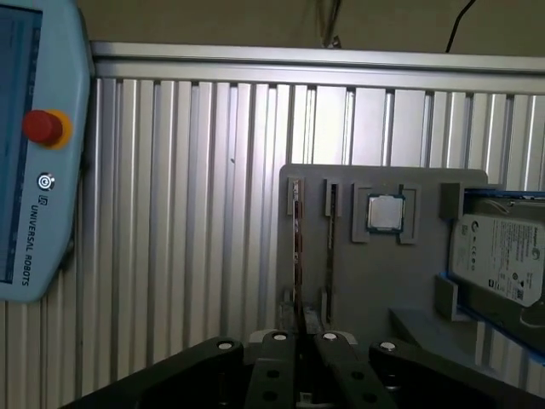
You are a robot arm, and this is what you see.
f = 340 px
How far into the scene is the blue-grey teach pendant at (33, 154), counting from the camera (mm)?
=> 312
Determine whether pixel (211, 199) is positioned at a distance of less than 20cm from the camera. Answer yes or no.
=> No
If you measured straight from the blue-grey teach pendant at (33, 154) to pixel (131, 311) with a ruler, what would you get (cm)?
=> 18.3
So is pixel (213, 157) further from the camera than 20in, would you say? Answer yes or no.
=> No
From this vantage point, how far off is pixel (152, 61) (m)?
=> 0.344
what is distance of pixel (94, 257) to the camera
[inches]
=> 14.0
